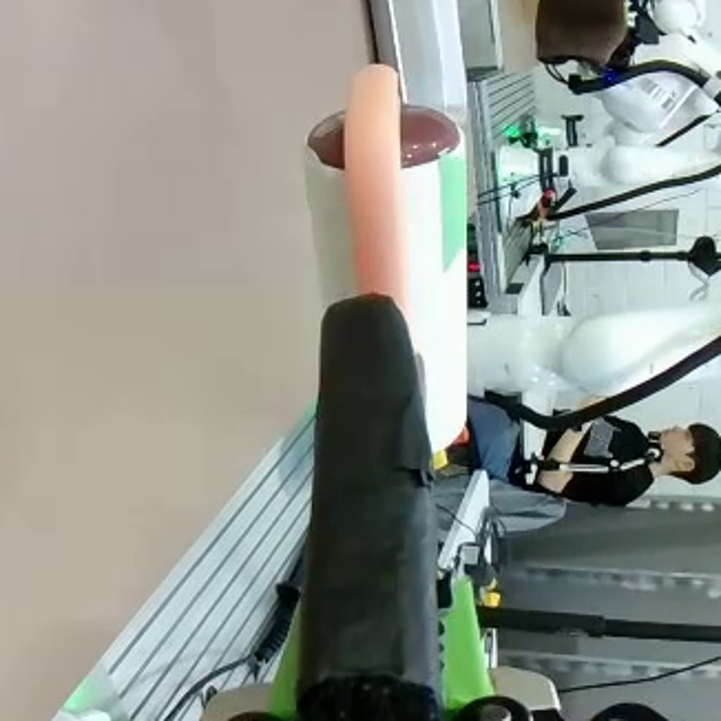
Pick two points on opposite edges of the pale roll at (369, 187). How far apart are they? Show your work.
Real size ≈ 1.3 cm
Edge pixels: (346, 188), (402, 186)
Size in the image = √((402 - 346)² + (188 - 186)²) = 56 px
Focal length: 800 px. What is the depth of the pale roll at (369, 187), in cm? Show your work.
Depth = focal length × real size / size in the image = 800 × 1.3 / 56 = 18.6 cm
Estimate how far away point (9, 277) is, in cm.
33.1
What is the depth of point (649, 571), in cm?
396.4
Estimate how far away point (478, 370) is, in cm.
112.8
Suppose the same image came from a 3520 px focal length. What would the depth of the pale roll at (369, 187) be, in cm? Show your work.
Depth = focal length × real size / size in the image = 3520 × 1.3 / 56 = 81.7 cm
